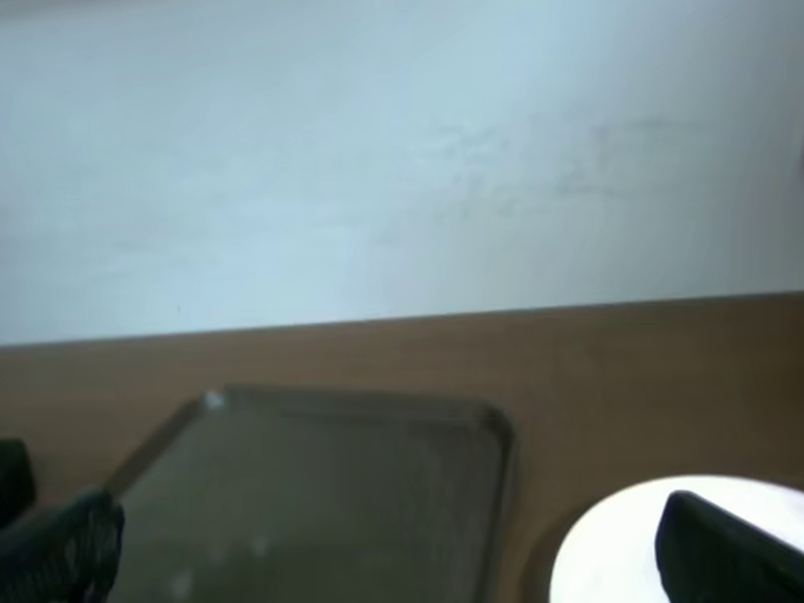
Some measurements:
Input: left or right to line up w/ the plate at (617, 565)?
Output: right
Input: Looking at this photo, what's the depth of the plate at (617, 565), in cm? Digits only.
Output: 31.2
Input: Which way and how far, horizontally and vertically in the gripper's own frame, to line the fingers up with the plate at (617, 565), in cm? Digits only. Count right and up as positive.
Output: [12.8, -18.8]
